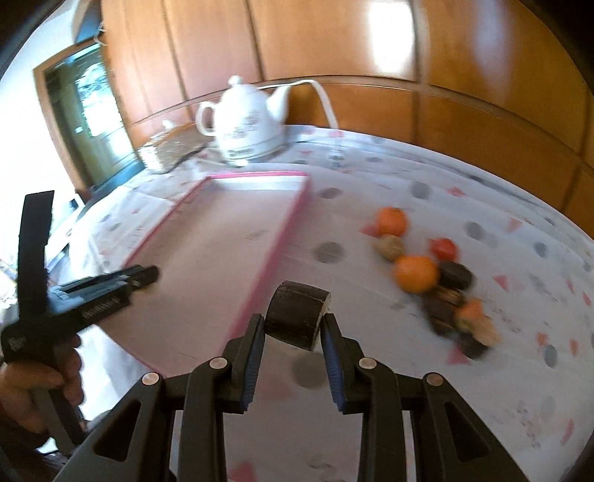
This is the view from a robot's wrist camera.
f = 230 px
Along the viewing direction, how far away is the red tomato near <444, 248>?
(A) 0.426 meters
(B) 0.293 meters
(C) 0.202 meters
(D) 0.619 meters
C
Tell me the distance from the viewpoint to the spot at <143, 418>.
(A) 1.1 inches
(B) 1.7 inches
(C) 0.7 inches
B
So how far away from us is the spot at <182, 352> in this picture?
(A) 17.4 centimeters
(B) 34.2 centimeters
A
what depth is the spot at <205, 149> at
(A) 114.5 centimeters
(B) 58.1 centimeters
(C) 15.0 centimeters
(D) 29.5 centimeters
B
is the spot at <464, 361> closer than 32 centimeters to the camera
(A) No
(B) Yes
B
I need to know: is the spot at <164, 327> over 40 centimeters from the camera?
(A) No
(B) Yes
A
